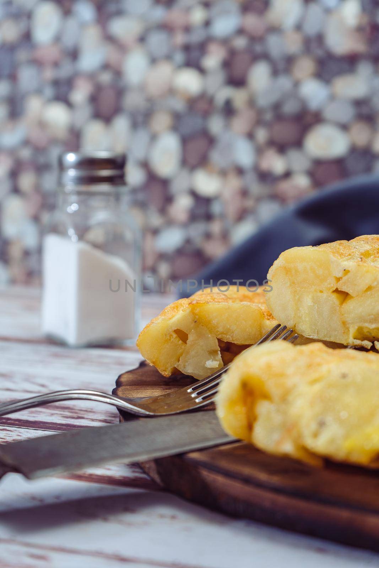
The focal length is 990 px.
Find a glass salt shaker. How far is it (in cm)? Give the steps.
Location: (91, 255)
Opposite edges: (90, 344), (91, 153)
Size in the image = √((91 - 90)² + (344 - 153)²) = 191 px
Physical size ≈ 9.9 cm
Depth = focal length · physical size / size in the image = 990 · 9.9 / 191 = 51.3 cm
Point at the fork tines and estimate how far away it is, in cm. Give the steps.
Location: (215, 377)
Opposite edges: (193, 397), (287, 328)
Size in the image = √((287 - 193)² + (397 - 328)²) = 117 px
Physical size ≈ 4.5 cm
Depth = focal length · physical size / size in the image = 990 · 4.5 / 117 = 38.1 cm
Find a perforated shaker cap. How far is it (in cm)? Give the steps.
Location: (92, 168)
Opposite edges: (59, 167), (124, 168)
Size in the image = √((124 - 59)² + (168 - 167)²) = 65 px
Physical size ≈ 3.4 cm
Depth = focal length · physical size / size in the image = 990 · 3.4 / 65 = 51.8 cm
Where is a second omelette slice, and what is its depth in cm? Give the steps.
Location: (205, 331)
Opposite edges: (142, 354), (266, 308)
Size in the image = √((266 - 142)² + (354 - 308)²) = 132 px
Physical size ≈ 5.4 cm
Depth = focal length · physical size / size in the image = 990 · 5.4 / 132 = 40.5 cm
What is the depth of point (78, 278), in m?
0.504
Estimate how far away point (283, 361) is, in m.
0.332
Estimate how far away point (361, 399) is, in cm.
32.7
